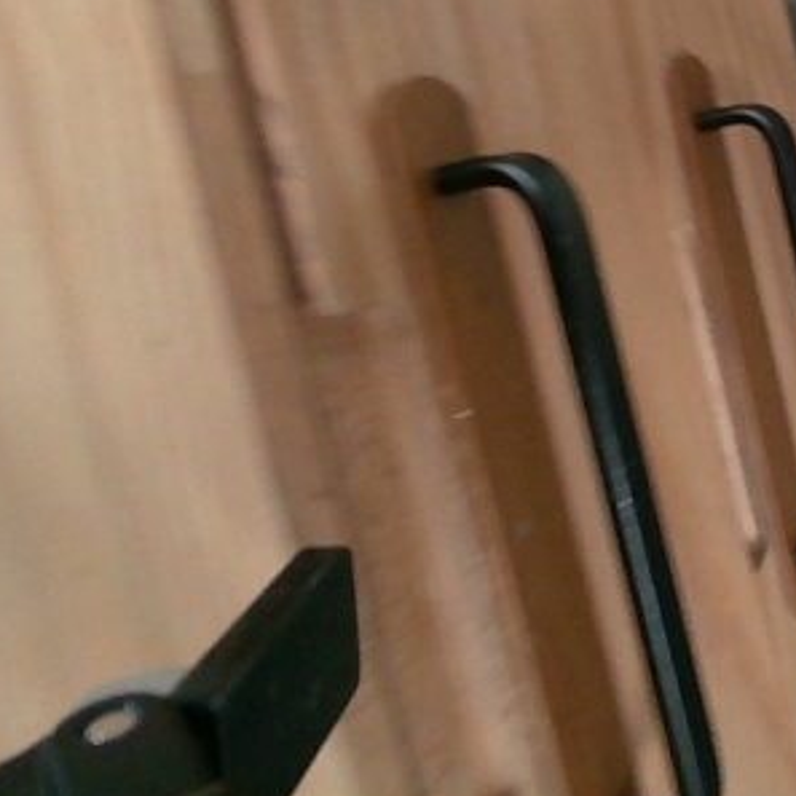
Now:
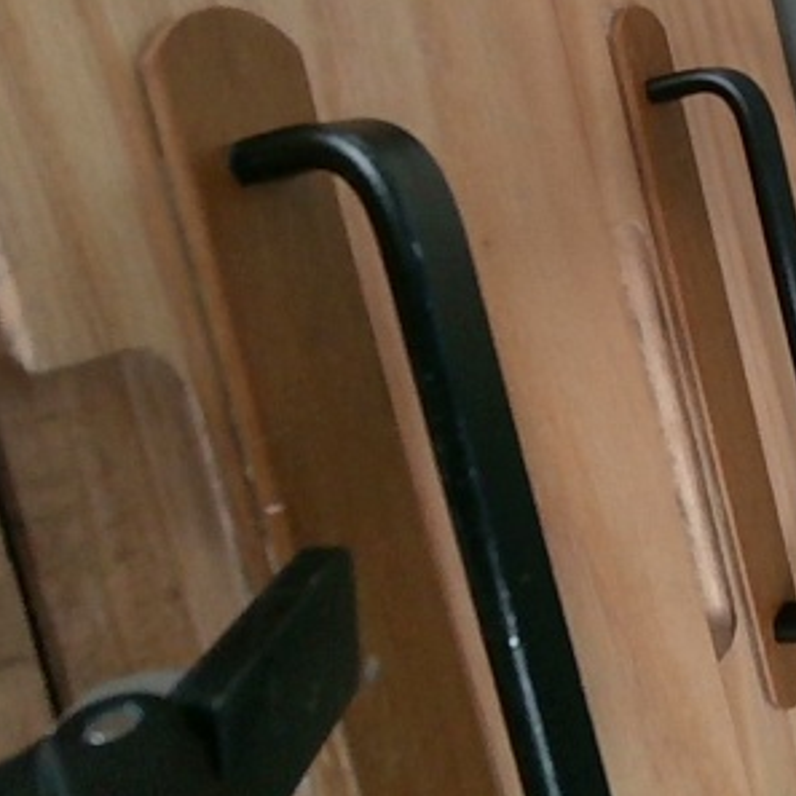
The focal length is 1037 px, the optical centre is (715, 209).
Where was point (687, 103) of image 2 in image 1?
[727, 132]
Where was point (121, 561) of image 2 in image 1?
[379, 441]
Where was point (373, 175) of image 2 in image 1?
[535, 189]
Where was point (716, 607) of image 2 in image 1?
[750, 535]
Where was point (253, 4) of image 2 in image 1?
[439, 71]
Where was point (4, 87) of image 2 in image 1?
[311, 134]
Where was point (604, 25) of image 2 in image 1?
[663, 71]
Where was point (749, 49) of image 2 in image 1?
[775, 84]
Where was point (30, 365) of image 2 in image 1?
[334, 311]
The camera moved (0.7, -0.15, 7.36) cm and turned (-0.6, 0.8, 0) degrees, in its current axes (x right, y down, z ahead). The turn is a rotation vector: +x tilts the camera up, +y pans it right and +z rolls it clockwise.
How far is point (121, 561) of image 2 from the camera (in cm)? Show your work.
Match in image 1: (379, 441)
Lens distortion: small
Corrected for the turn = (379, 441) rotated by (0.6, -0.8, 0) degrees = (364, 431)
Shift in x = 364 - 121 = 243 px
Pixels from centre = 364 - 715 = -351 px
Depth = (focal length × move right - pixels from centre × move ahead) / shift = (1037 × 0.7 - (-351) × 7.36) / 243 = (725.9 - (-2583.36)) / 243 = 3309.26 / 243 = 13.6 cm
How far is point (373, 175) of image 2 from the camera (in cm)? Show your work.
Match in image 1: (535, 189)
Lens distortion: small
Corrected for the turn = (535, 189) rotated by (0.6, -0.8, 0) degrees = (520, 178)
Shift in x = 520 - 373 = 147 px
Pixels from centre = 520 - 715 = -195 px
Depth = (focal length × move right - pixels from centre × move ahead) / shift = (1037 × 0.7 - (-195) × 7.36) / 147 = (725.9 - (-1435.2)) / 147 = 2161.1 / 147 = 14.7 cm
